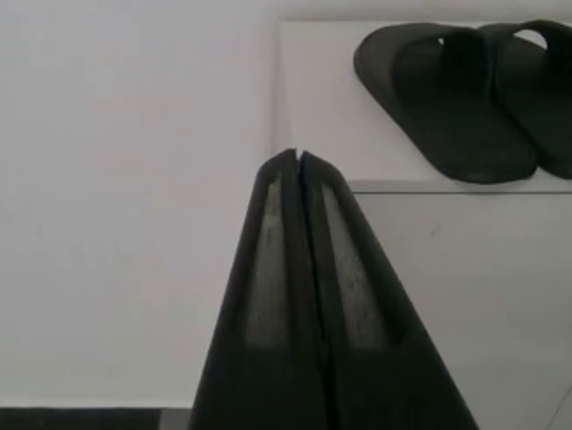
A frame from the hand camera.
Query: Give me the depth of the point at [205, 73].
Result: 48.8 cm from the camera.
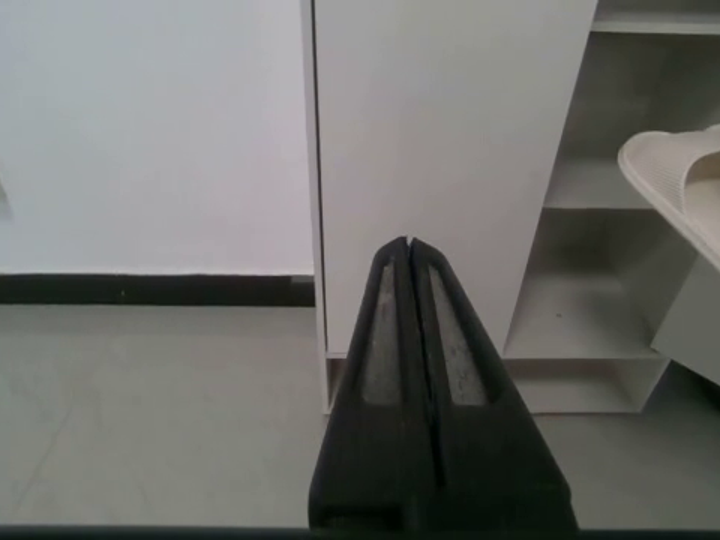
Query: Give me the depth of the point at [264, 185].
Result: 63.8 cm from the camera.
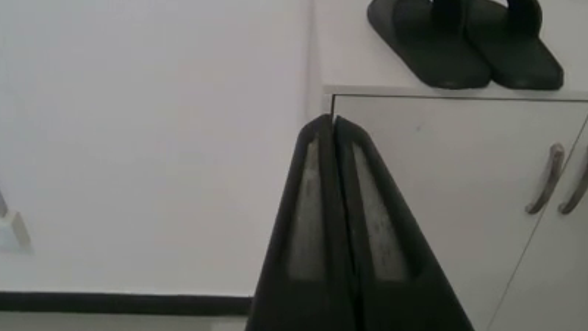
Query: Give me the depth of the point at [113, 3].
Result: 52.5 cm from the camera.
